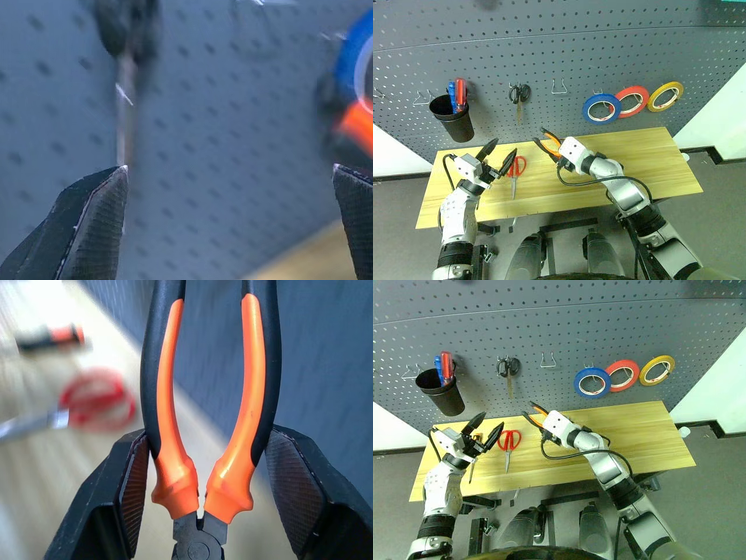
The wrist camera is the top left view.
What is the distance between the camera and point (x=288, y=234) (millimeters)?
Roughly 408 millimeters from the viewpoint.
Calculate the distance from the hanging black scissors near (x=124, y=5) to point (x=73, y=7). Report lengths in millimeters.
Roughly 32 millimeters.
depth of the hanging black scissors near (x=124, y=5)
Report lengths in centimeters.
That's 23.3 centimeters.
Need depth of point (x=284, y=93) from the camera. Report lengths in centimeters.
It's about 35.0 centimeters away.
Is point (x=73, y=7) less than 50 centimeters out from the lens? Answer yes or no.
Yes
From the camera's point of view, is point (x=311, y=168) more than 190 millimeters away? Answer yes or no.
Yes
